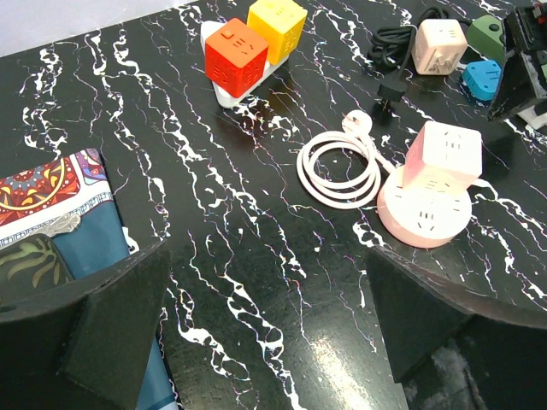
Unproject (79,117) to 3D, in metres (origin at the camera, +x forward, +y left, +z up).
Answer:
(0.464, 0.275, 0.127)

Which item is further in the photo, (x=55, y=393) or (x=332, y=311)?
(x=332, y=311)

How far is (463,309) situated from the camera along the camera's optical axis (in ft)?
0.260

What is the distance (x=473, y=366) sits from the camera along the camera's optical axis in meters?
0.074

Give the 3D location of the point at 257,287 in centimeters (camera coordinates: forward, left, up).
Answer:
(35.8, 1.8, -8.5)

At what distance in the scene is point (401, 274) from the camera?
113 mm

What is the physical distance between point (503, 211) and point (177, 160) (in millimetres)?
415

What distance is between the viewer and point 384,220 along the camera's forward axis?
388 mm

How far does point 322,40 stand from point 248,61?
0.213 metres

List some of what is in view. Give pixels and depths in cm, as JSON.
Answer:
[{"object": "blue plug", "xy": [481, 79], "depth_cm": 49.0}]

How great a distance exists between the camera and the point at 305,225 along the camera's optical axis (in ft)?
1.290

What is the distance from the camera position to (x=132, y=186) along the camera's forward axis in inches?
16.27

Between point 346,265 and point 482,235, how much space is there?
17.0 centimetres

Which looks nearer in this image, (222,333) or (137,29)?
(222,333)

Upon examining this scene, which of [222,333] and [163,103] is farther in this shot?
[163,103]

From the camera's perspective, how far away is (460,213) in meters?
0.371

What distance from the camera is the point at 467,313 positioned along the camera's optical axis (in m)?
0.076

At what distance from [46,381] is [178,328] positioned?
28.9cm
